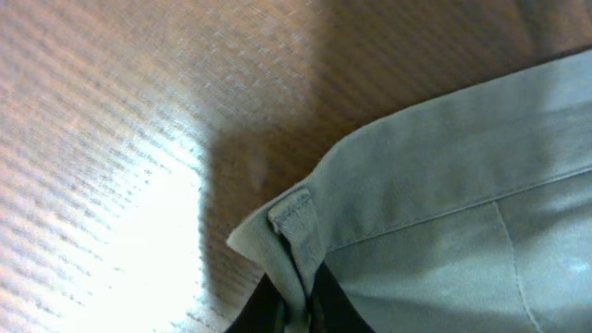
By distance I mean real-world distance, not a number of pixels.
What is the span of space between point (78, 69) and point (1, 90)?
0.022m

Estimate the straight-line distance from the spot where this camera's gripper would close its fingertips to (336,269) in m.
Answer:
0.014

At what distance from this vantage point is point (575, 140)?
96mm

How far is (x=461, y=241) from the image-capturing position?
101mm

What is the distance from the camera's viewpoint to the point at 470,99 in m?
0.092

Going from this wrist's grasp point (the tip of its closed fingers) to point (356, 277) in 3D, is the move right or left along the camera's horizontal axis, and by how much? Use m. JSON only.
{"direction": "right", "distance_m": 0.020}

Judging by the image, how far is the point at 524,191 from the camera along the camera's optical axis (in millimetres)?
99

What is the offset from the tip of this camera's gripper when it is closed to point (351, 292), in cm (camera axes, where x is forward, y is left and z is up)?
(0.6, -1.9, -0.9)

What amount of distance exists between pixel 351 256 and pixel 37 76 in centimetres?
10.7

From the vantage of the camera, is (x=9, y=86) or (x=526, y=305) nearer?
(x=9, y=86)

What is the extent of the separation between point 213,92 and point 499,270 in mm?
112

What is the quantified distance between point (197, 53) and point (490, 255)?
0.377 ft

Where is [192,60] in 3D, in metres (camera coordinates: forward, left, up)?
(0.085, 0.030, 0.030)

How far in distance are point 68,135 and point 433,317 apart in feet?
0.436

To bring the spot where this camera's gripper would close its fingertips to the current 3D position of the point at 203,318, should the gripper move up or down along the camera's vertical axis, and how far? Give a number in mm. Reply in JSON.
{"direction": "down", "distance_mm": 19}

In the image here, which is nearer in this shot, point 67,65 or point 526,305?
point 67,65

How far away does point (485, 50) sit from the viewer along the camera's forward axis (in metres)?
0.090

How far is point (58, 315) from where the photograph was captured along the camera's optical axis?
0.099 metres

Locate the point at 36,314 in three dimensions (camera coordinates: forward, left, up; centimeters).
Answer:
(9.8, 8.6, -4.9)

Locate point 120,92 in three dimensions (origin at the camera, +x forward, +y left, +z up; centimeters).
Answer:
(8.5, 5.1, 2.1)

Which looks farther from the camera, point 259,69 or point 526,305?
point 526,305

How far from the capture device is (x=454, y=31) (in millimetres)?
89

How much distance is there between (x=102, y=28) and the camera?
8.1 centimetres

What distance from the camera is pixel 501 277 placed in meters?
0.105

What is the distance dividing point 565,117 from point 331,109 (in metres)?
0.075
